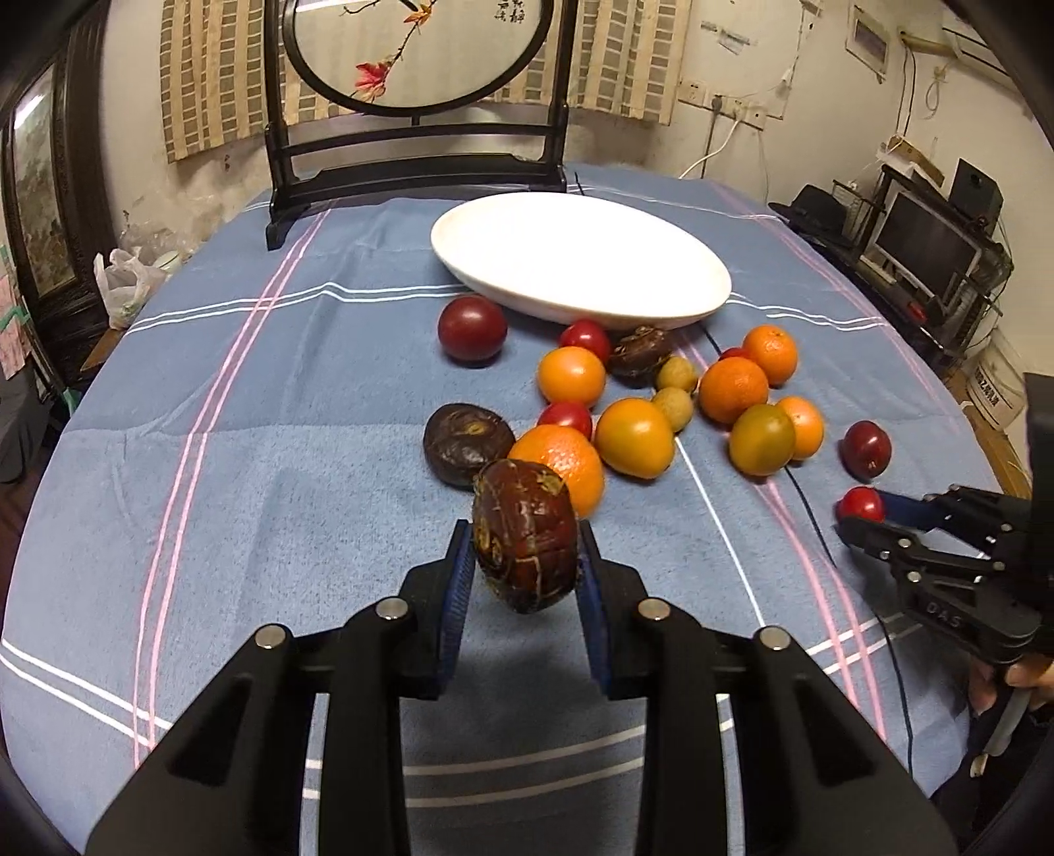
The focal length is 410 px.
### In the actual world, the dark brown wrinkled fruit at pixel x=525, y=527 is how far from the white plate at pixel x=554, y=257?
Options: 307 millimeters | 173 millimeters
307 millimeters

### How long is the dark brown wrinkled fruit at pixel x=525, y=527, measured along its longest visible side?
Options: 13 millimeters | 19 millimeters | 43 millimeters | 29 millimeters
43 millimeters

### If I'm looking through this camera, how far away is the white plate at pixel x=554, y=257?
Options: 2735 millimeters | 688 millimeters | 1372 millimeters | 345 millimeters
345 millimeters

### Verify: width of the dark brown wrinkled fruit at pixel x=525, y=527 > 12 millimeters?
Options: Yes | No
Yes

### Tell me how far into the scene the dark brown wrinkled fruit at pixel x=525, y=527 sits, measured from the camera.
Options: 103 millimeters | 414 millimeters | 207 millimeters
103 millimeters

